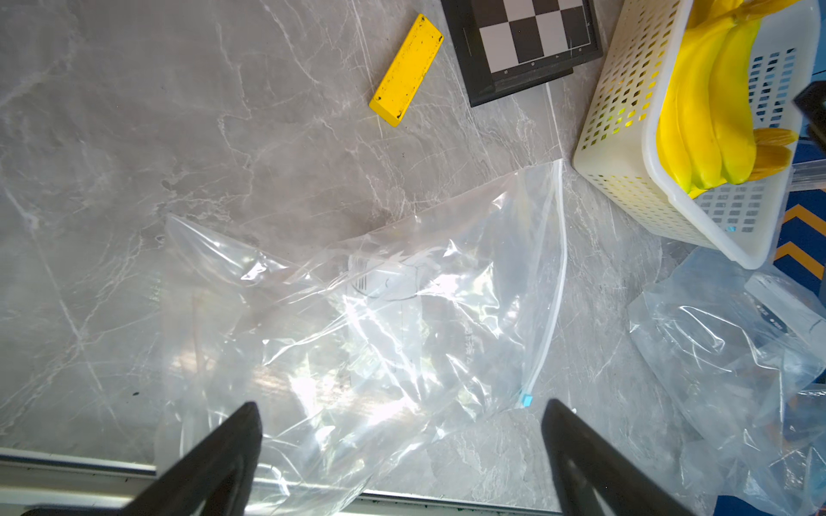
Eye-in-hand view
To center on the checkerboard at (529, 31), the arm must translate right.
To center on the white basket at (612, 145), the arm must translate right.
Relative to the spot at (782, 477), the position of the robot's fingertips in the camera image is higher.
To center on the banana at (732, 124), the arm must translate right.
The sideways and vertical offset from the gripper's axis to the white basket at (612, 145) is 206 mm right and 48 mm up.
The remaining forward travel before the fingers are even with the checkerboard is 272 mm.
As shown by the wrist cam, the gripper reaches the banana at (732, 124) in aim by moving up.
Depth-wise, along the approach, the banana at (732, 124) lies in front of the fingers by 263 mm.
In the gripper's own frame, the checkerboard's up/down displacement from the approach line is 141 mm up.
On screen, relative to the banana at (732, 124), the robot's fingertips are lower.
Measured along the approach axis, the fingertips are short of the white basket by 236 mm.
